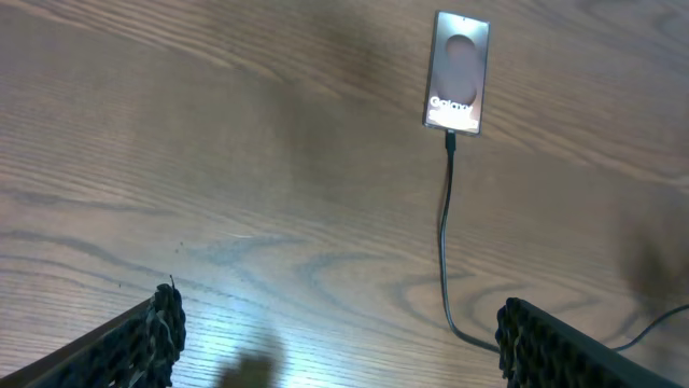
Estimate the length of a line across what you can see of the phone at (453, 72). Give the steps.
Real size ~ 7.7 cm
Endpoints: (428, 70), (484, 76)
Size in pixels = sqrt((484 - 428)**2 + (76 - 70)**2) = 56 px
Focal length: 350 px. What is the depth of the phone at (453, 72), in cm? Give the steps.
Distance from the camera = focal length * real size / size in pixels = 350 * 7.7 / 56 = 48.1 cm
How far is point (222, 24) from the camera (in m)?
0.419
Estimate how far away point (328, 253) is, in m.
0.411
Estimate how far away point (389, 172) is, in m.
0.435
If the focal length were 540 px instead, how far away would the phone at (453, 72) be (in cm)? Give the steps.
Distance from the camera = focal length * real size / size in pixels = 540 * 7.7 / 56 = 74.2 cm
